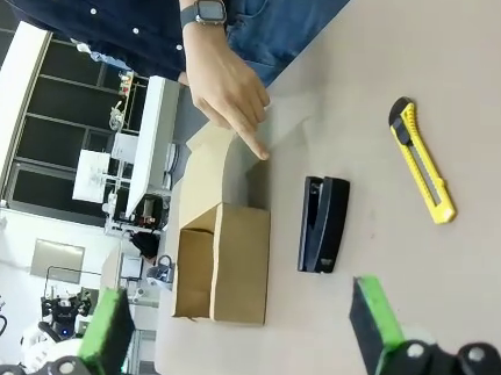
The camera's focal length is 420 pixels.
What is the true length of the stapler, not its size in pixels (inches)?
4.4 in
I'd like to know which is nearer the camera: the stapler or the box.
The stapler
Determine the distance from the stapler near (x=324, y=223) to the box near (x=227, y=260). I need it in inches.
7.7 in
